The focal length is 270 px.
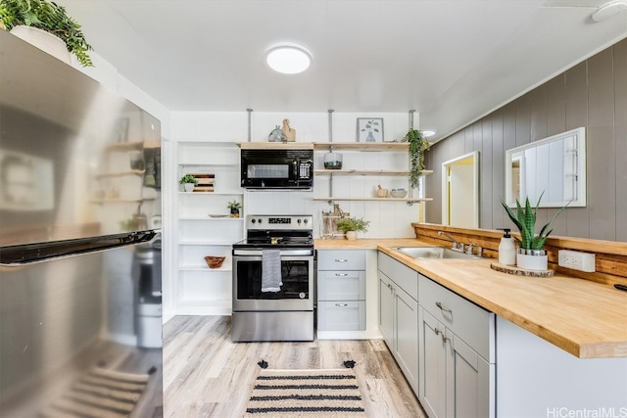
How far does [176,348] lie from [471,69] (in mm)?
3548

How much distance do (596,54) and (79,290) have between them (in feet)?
11.9

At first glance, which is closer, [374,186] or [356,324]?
[356,324]

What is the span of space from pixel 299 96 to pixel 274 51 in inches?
32.2

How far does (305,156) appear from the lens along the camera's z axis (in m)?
2.92

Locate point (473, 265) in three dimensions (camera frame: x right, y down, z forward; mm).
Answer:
(943, 335, 1585)

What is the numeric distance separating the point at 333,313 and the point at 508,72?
9.06 feet

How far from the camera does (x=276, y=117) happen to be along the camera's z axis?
3.20 metres

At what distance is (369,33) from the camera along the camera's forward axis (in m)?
1.78

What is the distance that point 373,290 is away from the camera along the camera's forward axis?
8.34 ft

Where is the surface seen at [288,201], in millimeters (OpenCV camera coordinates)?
(-292, -92, 3150)

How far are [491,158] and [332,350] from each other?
3252 millimetres

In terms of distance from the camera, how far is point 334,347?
242 centimetres

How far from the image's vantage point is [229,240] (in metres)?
3.22

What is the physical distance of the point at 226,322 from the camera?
2.94 meters

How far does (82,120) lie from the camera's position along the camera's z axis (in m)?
0.70

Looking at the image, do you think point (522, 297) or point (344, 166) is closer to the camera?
point (522, 297)

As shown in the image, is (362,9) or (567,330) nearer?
(567,330)

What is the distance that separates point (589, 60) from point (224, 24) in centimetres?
296

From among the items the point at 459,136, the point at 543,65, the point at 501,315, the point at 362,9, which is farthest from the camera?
the point at 459,136

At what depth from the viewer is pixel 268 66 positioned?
85.2 inches

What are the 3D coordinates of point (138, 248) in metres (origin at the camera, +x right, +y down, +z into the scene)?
(-0.61, 0.14, 0.94)

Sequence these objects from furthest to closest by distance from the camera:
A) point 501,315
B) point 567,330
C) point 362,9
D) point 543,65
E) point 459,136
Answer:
point 459,136 > point 543,65 > point 362,9 > point 501,315 > point 567,330
